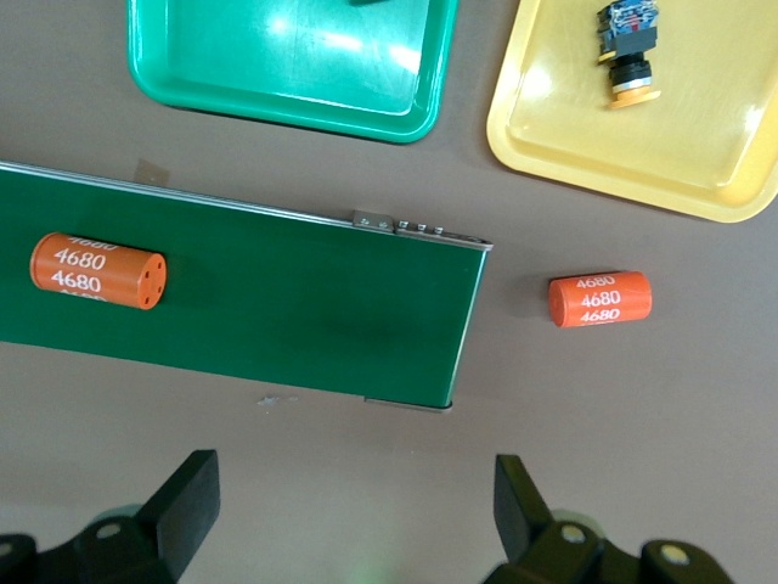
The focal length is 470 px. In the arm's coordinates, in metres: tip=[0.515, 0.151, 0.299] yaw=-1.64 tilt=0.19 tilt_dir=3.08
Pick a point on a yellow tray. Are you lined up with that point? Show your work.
Yellow tray: pixel (693, 151)
Spot straight below the gripper: (375, 280)
Offset right in the image ≈ 0.287 m
Offset up in the image ≈ 0.100 m
Image right, in the arm's axes = (cos(yaw), sin(yaw)) = (cos(-1.64), sin(-1.64)) = (-0.069, -0.998)
Image up, in the arm's axes = (-sin(yaw), cos(yaw)) = (0.998, -0.069)
Move = offset right × image right + offset up × image up = 0.287 × (-0.069, -0.998) + 0.100 × (0.998, -0.069) = (0.080, -0.293) m
Target = tip + move = (0.515, 0.151) + (0.080, -0.293) = (0.595, -0.142) m
Distance to move = √(0.080² + (-0.293)²) = 0.304 m
Lined up (within 0.02 m)? 0.304 ≥ 0.02, so no
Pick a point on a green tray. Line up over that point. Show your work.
Green tray: pixel (355, 67)
Spot straight below the gripper: (375, 280)
Offset right in the image ≈ -0.016 m
Offset up in the image ≈ 0.169 m
Image right, in the arm's axes = (cos(yaw), sin(yaw)) = (cos(-1.64), sin(-1.64)) = (-0.069, -0.998)
Image up, in the arm's axes = (-sin(yaw), cos(yaw)) = (0.998, -0.069)
Move = offset right × image right + offset up × image up = -0.016 × (-0.069, -0.998) + 0.169 × (0.998, -0.069) = (0.170, 0.004) m
Target = tip + move = (0.515, 0.151) + (0.170, 0.004) = (0.685, 0.155) m
Distance to move = √(0.170² + 0.004²) = 0.170 m
Lined up to begin with (within 0.02 m)? 0.170 ≥ 0.02, so no
